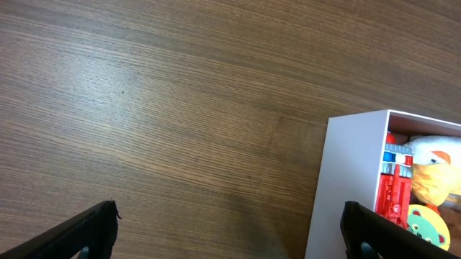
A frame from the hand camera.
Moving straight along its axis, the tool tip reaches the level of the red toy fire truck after 0.088 m.
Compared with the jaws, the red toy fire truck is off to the right.
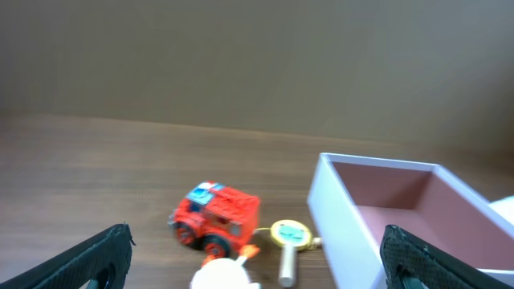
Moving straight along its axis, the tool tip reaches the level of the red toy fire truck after 0.153 m.
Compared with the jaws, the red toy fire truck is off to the left.
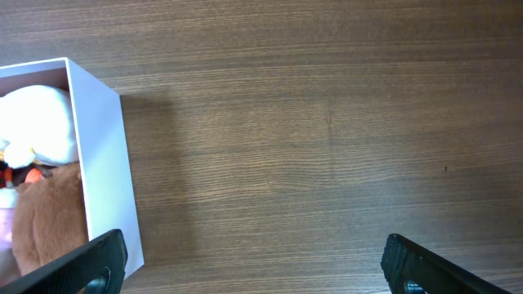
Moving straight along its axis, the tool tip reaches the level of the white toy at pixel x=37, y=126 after 0.134 m.
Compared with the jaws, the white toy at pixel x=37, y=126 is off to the left.
